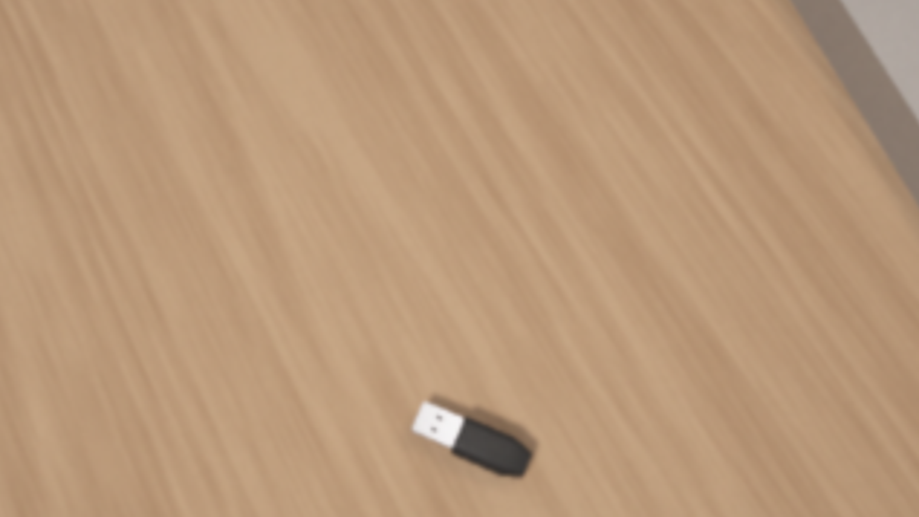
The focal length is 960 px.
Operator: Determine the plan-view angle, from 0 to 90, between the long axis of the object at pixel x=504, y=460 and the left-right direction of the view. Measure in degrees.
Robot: 23 degrees
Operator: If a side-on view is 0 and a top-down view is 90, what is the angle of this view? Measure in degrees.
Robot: 72 degrees
